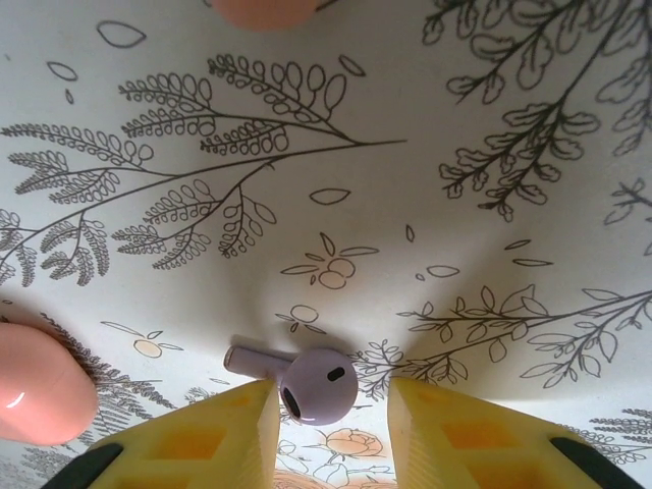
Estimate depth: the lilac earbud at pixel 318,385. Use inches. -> approximately 3.3 inches
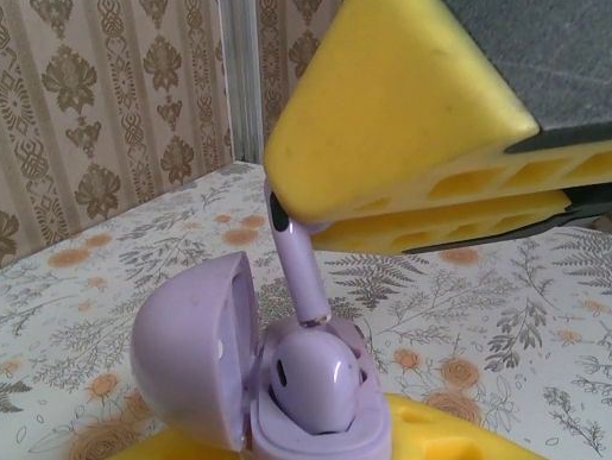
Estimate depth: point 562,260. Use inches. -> approximately 18.4 inches
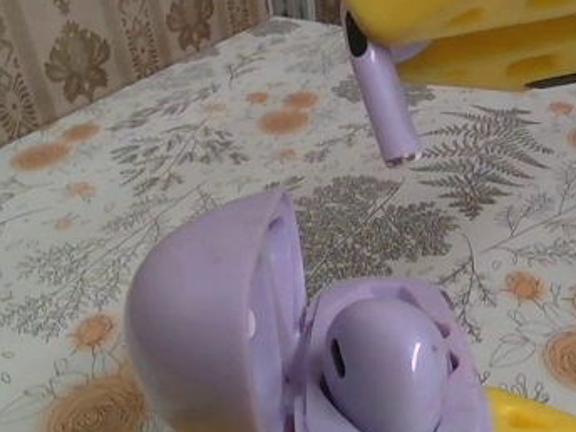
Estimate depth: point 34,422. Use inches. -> approximately 11.9 inches
